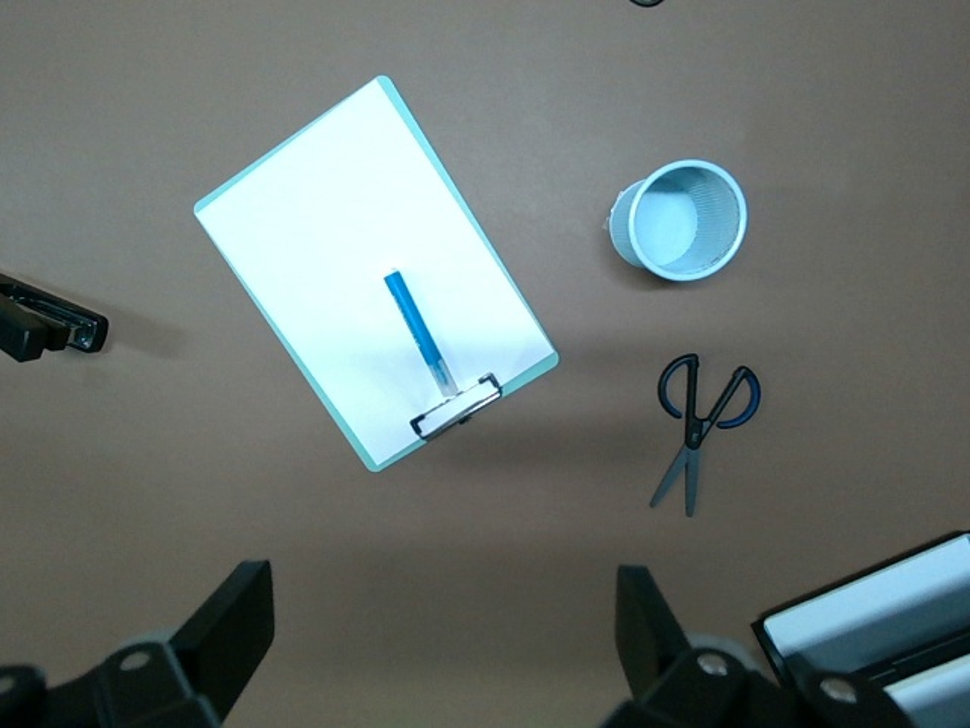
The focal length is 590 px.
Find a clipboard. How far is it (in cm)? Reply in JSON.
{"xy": [352, 203], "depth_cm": 54.2}
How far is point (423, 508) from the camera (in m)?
0.597
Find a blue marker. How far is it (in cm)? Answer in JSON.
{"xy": [396, 284], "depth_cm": 54.1}
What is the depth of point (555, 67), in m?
0.517
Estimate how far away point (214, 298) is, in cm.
56.4
